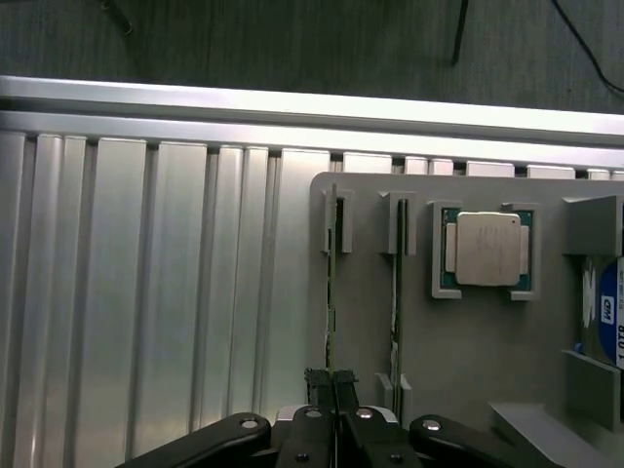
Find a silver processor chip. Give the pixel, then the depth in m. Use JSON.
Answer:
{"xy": [487, 249], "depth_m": 0.226}

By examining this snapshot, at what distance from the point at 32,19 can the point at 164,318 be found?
4.273 ft

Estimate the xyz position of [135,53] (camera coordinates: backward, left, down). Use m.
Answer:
(-1.089, 0.505, -0.531)

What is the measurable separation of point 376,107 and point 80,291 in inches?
8.86

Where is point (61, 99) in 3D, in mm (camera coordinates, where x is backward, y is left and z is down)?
(-246, 162, -90)

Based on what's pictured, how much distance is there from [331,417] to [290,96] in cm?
20.3

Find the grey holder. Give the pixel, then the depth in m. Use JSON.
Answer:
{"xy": [467, 350], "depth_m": 0.238}

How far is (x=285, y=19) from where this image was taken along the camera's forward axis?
110.0 cm

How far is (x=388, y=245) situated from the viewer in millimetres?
220

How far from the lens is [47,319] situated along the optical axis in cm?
24.3

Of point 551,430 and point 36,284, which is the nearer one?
point 551,430

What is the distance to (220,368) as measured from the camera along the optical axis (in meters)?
0.243

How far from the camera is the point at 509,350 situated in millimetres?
238

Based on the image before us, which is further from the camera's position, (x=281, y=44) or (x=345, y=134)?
(x=281, y=44)

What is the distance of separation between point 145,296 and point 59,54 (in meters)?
1.189

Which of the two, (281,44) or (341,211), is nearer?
(341,211)

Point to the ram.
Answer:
[331,293]

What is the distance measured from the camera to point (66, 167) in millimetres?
246

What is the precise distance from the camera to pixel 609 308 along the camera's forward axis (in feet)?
0.692

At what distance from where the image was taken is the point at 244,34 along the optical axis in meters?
1.096
